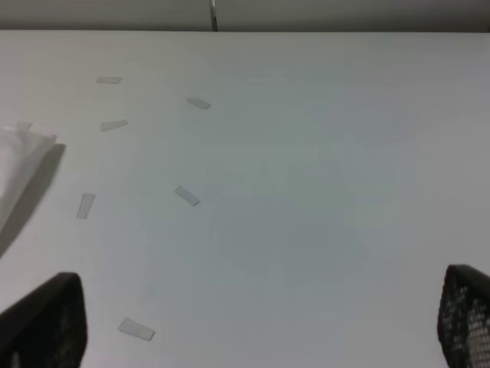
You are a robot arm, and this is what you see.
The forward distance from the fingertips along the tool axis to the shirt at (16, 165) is 0.357 metres.
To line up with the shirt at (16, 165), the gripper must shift left.
